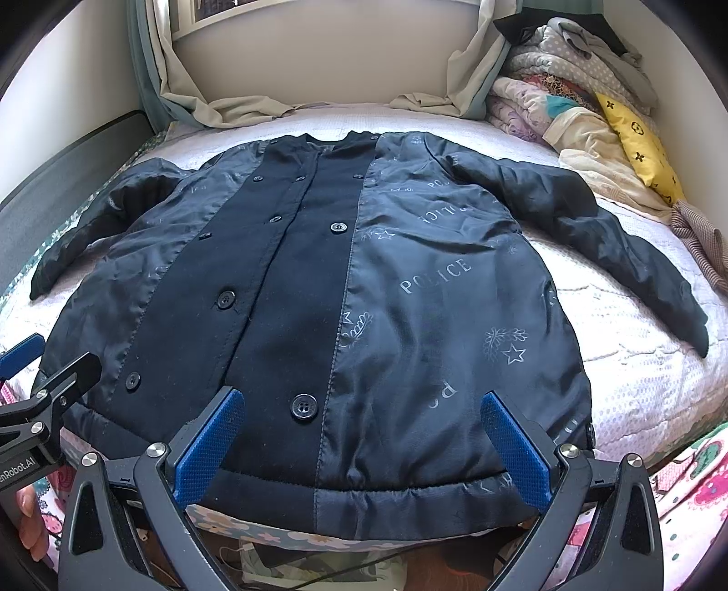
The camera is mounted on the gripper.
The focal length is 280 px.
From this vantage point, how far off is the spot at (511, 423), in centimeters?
8.2 cm from the camera.
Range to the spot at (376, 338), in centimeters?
Around 15.5 cm.
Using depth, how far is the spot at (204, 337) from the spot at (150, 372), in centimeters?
roughly 4.8 cm
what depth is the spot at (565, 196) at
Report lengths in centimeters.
I'd estimate 22.7 cm.
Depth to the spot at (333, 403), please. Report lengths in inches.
About 5.2 in.
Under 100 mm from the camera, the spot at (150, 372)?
No
